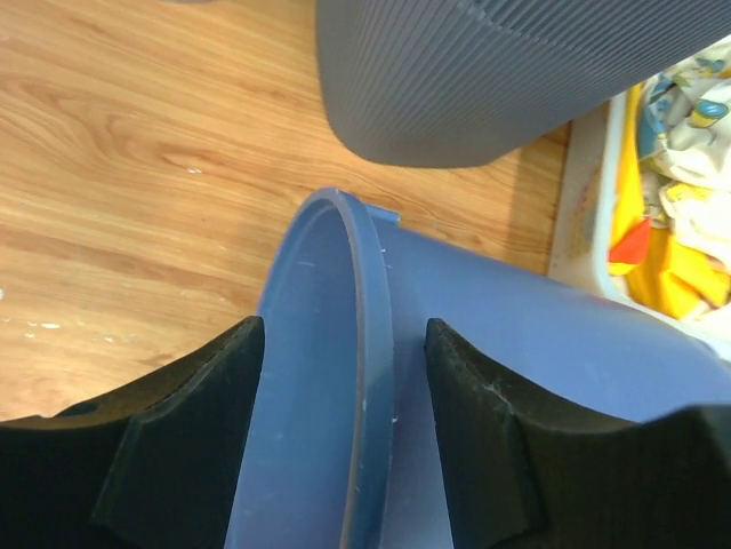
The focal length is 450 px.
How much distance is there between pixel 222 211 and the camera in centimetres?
35.6

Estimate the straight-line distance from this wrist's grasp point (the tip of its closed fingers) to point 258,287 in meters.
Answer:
0.219

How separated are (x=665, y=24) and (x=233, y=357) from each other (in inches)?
9.82

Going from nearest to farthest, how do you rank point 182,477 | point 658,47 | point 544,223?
point 182,477 → point 658,47 → point 544,223

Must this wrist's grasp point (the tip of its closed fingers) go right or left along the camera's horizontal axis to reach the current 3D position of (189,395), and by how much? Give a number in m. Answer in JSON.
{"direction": "left", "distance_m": 0.027}

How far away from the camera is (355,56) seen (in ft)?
0.996

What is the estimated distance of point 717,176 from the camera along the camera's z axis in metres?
0.332

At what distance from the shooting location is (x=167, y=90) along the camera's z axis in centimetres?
35.8

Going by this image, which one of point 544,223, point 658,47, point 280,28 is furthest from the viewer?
point 544,223

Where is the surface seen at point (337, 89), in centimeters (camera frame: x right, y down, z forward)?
(-2.0, -14.5, 35.4)

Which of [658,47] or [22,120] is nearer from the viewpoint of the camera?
[658,47]

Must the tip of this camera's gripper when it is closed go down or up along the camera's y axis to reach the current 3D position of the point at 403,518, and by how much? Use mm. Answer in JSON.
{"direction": "down", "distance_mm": 52}

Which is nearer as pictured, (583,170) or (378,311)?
(378,311)

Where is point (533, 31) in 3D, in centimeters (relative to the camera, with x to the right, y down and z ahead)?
(8.4, -11.8, 21.6)

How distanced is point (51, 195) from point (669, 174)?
47.0 cm

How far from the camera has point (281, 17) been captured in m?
0.400

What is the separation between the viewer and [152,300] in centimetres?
32.9

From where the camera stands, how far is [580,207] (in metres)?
0.395

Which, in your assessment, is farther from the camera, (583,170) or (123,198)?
(583,170)

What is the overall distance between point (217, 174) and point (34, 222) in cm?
13.2

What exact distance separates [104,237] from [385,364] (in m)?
0.287

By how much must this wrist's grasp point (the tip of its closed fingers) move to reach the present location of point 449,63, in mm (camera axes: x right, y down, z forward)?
(56, -138, 102)

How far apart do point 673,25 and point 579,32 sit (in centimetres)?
4.5

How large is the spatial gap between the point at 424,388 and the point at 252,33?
371 mm

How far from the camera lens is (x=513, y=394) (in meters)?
0.084

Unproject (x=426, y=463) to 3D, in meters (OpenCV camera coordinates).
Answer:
(0.019, 0.057, 0.132)

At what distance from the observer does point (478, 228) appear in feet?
1.404
